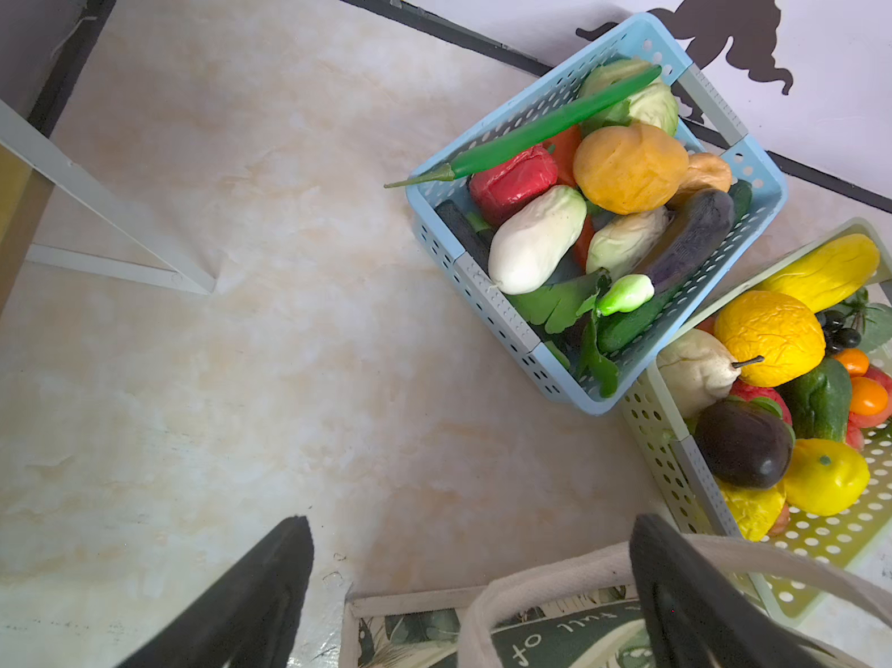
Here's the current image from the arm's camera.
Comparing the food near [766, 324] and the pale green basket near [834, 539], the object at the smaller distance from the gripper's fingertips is the food.
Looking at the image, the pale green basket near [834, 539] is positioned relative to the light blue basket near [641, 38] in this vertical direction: down.
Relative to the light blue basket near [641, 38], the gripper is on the left.
